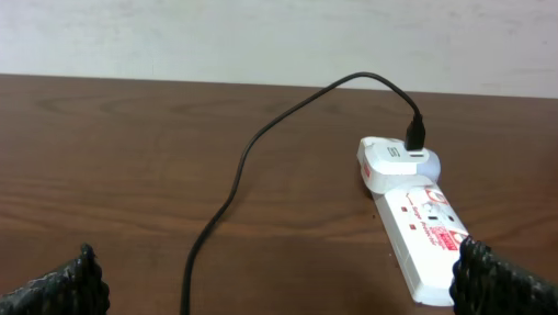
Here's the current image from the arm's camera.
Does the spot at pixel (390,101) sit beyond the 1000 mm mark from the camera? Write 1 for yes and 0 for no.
0

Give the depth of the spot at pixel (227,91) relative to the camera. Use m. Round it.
0.57 m

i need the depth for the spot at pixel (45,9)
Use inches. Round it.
21 in

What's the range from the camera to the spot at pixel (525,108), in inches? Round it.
23 in

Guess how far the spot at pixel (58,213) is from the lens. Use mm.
326 mm

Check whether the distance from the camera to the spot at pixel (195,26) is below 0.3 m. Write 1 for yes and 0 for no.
0

